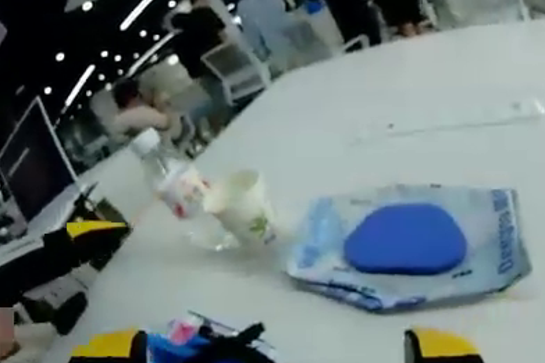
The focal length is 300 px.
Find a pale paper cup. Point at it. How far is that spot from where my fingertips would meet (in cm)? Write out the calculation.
Where the fingertips would meet: pixel (297, 326), depth ≈ 12.8 cm
Pale paper cup: pixel (246, 207), depth ≈ 29.3 cm
Ahead = object depth − fingertip depth = 29.3 − 12.8 = 16.5 cm
Right of the fingertips ≈ -3.7 cm
Down from the fingertips ≈ -5.4 cm
Distance = √(ahead² + right² + down²) = √(16.5² + (-3.7)² + (-5.4)²) = 17.8 cm
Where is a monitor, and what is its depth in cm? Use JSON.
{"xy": [34, 166], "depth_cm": 54.7}
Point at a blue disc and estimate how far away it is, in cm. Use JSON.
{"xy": [416, 239], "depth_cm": 22.6}
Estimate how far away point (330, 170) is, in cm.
39.8
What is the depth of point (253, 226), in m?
0.303
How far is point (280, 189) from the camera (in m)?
0.423
